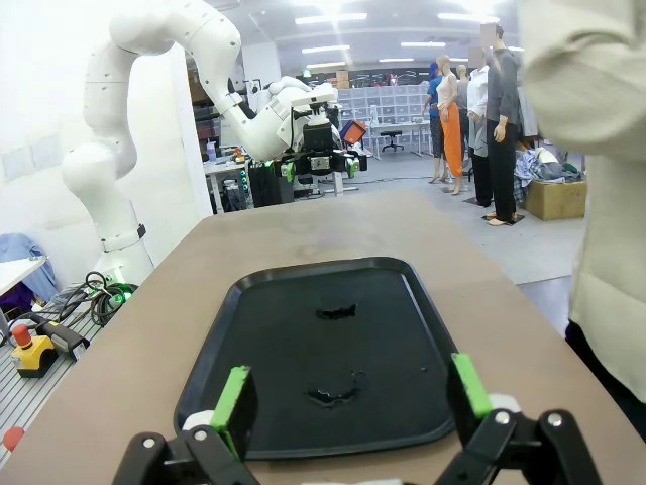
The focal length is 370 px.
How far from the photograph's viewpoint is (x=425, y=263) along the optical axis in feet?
1.721

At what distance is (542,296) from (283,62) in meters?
4.811

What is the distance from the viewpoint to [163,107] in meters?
1.699

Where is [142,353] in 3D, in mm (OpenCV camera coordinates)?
(-209, 119, 400)

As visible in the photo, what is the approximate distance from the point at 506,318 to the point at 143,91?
194.1 centimetres

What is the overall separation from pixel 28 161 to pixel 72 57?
0.713m

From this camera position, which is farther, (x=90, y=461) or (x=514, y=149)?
(x=514, y=149)

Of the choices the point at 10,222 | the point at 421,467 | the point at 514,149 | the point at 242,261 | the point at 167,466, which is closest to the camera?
the point at 167,466

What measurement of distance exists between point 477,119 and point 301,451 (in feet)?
11.702

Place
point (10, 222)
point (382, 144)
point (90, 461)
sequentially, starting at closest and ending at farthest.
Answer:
point (90, 461), point (10, 222), point (382, 144)

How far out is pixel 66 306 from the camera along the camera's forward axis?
0.754m

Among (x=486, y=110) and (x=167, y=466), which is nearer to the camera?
(x=167, y=466)

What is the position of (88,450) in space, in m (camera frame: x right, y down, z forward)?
(-0.208, 0.178, 0.256)

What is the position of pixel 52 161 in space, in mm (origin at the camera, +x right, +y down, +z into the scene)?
(-1588, -560, 1773)

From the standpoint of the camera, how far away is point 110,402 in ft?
1.042

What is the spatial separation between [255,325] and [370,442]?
0.219m

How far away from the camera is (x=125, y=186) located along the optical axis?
1.835m

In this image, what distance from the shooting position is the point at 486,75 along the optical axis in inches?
113.09

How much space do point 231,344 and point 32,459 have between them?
0.261 m

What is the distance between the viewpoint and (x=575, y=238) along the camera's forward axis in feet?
8.075

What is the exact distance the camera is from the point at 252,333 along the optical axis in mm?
409

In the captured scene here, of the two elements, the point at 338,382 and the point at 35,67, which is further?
the point at 35,67

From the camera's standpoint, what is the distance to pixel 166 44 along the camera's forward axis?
66.2 centimetres
